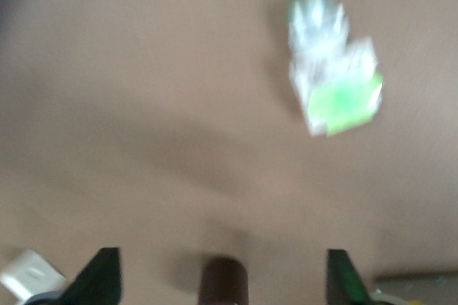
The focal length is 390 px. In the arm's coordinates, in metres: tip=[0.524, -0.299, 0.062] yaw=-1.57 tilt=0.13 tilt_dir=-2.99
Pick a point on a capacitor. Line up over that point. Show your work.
Capacitor: at (224, 300)
Going straight down, the gripper lands at: (228, 211)
Offset right in the picture: about -0.002 m
Offset up in the picture: about -0.035 m
Picture right, in the arm's axes = (cos(yaw), sin(yaw)) = (cos(-1.57), sin(-1.57)) = (0.001, -1.000)
Picture up, in the arm's axes = (-sin(yaw), cos(yaw)) = (1.000, 0.001)
Move = offset right * picture right + offset up * picture up = -0.002 * (0.001, -1.000) + (-0.035) * (1.000, 0.001) = (-0.035, 0.002) m
New position = tip + move = (0.524, -0.299) + (-0.035, 0.002) = (0.489, -0.297) m
Distance to move = sqrt((-0.035)^2 + 0.002^2) = 0.035 m
Lined up before the move (within 0.02 m)? 0.035 >= 0.02, so no
